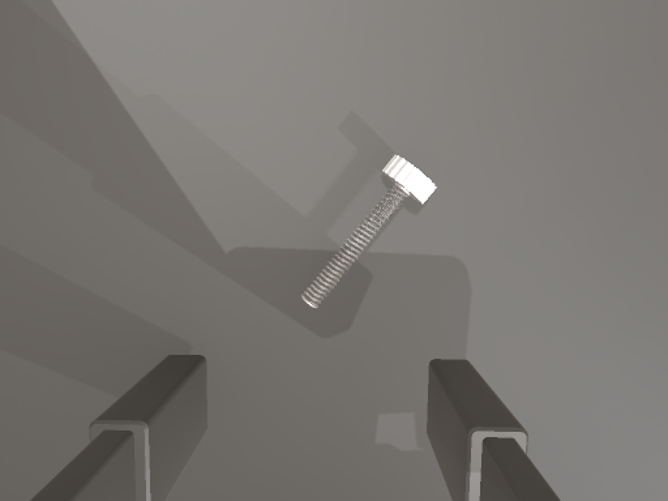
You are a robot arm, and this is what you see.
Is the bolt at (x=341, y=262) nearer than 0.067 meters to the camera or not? no
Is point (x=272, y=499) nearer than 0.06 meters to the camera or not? no
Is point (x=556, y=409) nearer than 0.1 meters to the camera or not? no
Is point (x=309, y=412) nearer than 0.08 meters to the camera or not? no
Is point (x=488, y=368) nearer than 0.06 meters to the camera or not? no
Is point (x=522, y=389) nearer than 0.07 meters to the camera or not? no
